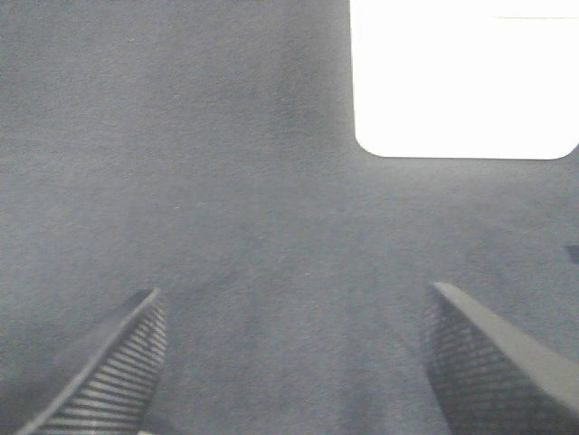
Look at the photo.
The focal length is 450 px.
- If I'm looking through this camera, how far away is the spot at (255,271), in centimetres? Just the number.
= 39.2
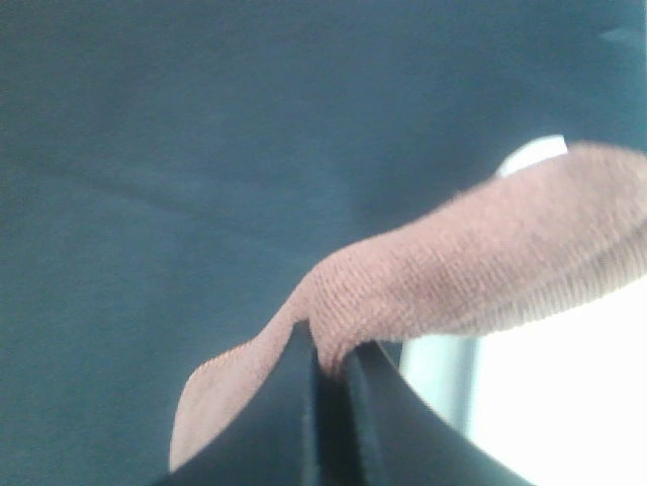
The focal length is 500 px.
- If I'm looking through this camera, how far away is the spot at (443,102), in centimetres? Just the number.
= 61.9
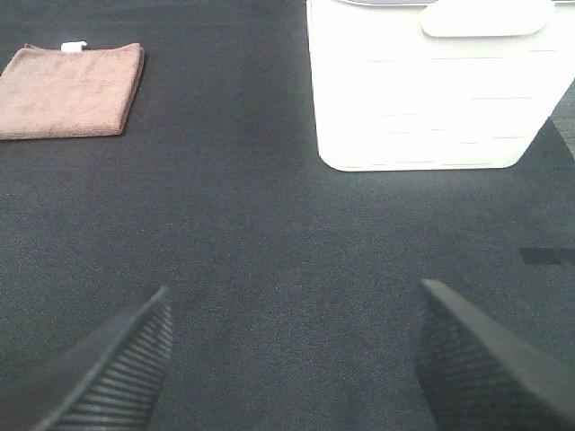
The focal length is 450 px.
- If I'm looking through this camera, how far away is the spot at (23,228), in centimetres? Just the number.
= 43.4
